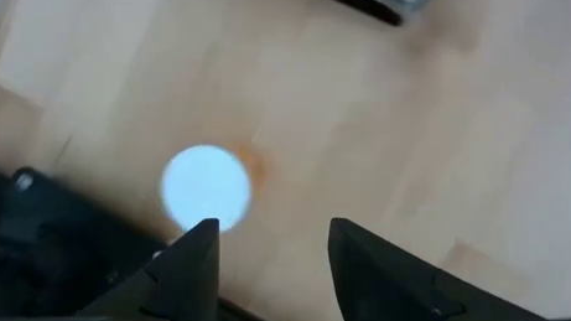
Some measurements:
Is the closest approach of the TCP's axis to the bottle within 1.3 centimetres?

No

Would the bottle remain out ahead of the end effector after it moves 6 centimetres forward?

Yes

